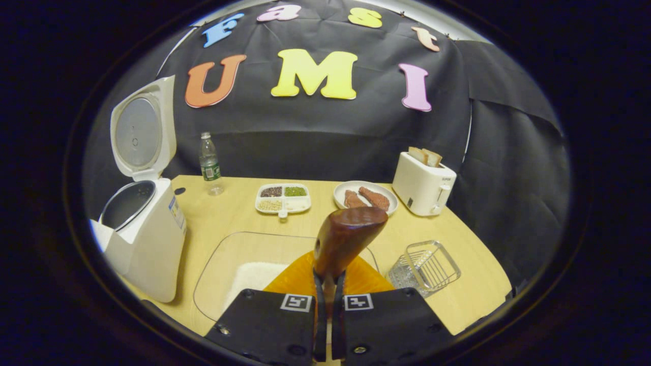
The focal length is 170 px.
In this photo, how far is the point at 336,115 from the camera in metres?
0.621

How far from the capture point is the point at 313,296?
0.212 feet

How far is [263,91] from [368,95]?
0.450 m

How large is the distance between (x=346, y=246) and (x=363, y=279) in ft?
0.124

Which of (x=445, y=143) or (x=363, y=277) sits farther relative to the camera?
(x=445, y=143)

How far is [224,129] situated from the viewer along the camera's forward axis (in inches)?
21.83

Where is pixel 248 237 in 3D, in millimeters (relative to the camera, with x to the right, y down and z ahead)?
(-179, 132, 324)

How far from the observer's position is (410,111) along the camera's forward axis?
2.076ft

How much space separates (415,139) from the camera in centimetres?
70.0

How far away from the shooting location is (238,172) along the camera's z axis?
656 millimetres

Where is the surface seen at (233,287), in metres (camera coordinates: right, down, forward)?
(-0.162, 0.200, 0.193)

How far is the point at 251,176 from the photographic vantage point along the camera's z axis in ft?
2.219

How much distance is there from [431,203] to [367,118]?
47.3 cm

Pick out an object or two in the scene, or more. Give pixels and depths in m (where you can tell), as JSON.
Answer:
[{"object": "wire chopstick holder", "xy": [424, 267]}, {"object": "wooden spoon", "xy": [346, 239], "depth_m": 0.073}]

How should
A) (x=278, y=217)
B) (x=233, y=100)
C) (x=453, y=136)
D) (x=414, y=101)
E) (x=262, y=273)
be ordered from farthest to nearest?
1. (x=453, y=136)
2. (x=414, y=101)
3. (x=233, y=100)
4. (x=278, y=217)
5. (x=262, y=273)

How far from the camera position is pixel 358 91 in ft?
1.912

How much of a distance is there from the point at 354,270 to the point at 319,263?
28 millimetres
